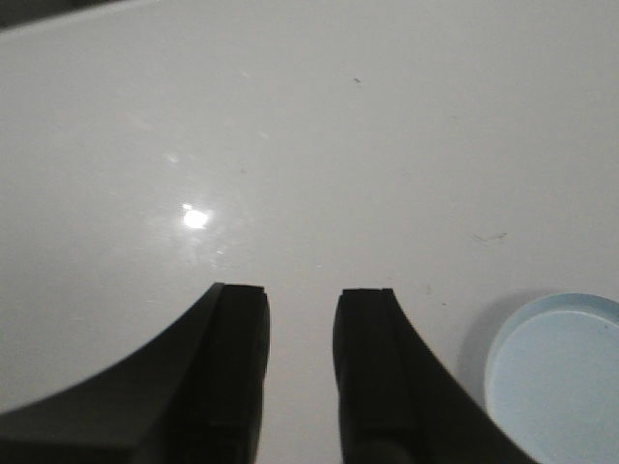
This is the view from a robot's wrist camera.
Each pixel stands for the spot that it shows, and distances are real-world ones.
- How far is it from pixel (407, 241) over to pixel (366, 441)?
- ~408 mm
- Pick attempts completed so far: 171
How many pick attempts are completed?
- So far, 171 pick attempts have been completed.
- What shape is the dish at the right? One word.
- Round
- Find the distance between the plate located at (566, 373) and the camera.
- ~419 mm
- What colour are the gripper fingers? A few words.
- Black or very dark
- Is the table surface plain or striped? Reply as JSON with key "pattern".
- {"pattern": "plain"}
